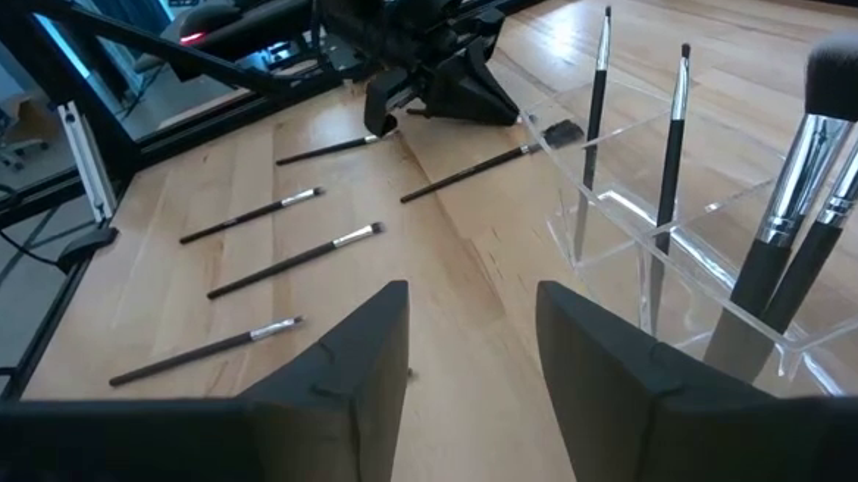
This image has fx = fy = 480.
Query: Find the offset of the silver ferrule at (819, 141) from the fingertip point, expressed in the gripper frame.
Result: Move 12.2 cm right, 2.4 cm up and 6.5 cm forward.
Query: Is the makeup brush at (563, 131) still farther away than 10 cm along the line the tool tip is pointing? True or false?
Result: True
Query: how far left-right is the makeup brush at (563, 131) relative to the hand
Result: Best guess: 9.7 cm right.
